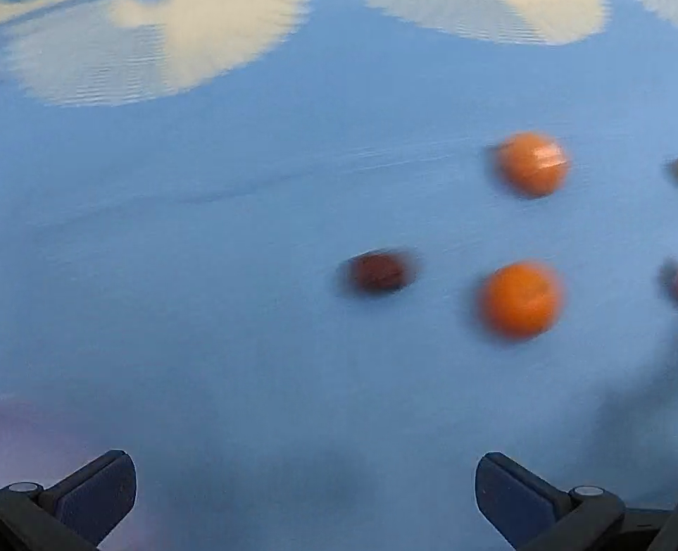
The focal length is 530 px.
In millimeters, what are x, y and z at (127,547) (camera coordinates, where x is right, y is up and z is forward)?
(-90, -115, 188)

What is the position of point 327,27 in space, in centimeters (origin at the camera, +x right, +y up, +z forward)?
(-0.7, 20.1, 38.9)

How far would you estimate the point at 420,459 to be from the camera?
8.72 inches

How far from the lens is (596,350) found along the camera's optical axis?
0.809 ft

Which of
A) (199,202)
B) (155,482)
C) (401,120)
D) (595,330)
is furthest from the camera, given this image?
(401,120)

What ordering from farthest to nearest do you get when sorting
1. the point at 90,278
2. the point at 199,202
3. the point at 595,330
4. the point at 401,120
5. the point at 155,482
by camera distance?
the point at 401,120 → the point at 199,202 → the point at 90,278 → the point at 595,330 → the point at 155,482

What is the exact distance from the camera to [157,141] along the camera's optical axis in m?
0.331

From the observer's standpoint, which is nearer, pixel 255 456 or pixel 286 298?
pixel 255 456

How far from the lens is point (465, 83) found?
0.354 m

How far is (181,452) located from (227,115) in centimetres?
22.3

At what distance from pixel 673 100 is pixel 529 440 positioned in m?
0.325

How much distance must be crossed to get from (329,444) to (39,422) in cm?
13.6

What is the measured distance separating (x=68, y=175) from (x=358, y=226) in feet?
0.660

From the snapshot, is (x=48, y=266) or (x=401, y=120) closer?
(x=48, y=266)

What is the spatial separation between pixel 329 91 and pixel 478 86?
10.7 centimetres

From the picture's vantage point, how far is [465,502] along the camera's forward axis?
21.0 centimetres

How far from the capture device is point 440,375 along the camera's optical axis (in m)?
0.243

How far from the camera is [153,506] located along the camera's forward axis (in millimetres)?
193

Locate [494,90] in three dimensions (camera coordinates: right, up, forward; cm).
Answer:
(11.2, 13.5, 35.0)

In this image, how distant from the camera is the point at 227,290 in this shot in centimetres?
27.0

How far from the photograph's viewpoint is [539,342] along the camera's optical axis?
25.0 centimetres

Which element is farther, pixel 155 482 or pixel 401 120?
pixel 401 120

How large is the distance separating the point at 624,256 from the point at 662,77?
22.2cm
